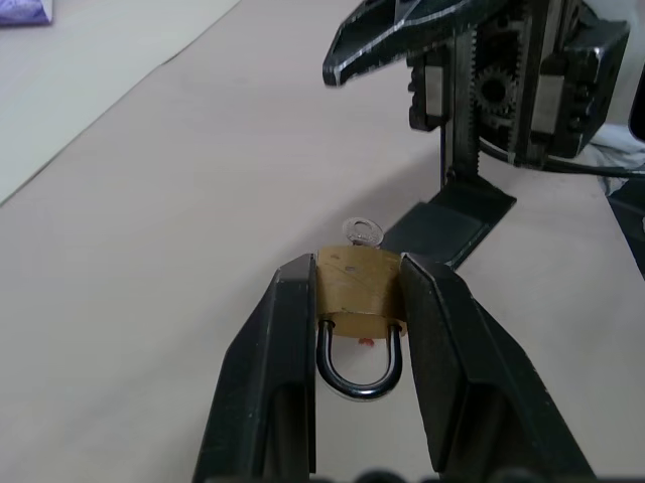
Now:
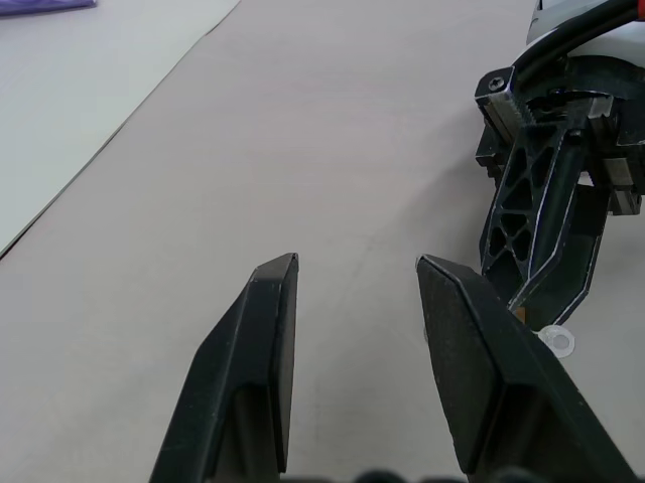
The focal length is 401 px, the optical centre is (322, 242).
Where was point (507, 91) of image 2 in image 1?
moved
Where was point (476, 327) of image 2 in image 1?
on the gripper
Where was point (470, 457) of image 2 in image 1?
on the gripper
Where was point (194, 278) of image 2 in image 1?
[102, 338]
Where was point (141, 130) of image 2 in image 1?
[75, 166]
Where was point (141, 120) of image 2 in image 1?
[77, 154]
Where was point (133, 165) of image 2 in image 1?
[59, 205]
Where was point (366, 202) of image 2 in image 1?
hidden
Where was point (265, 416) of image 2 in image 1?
on the gripper
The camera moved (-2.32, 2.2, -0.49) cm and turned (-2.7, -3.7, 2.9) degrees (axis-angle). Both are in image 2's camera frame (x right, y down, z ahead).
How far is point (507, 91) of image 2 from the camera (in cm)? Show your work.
In image 1: it moved, so can't triangulate
Depth ≈ 14.4 cm
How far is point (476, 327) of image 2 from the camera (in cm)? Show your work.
In image 1: it moves with the camera, so can't triangulate
Depth ≈ 6.7 cm
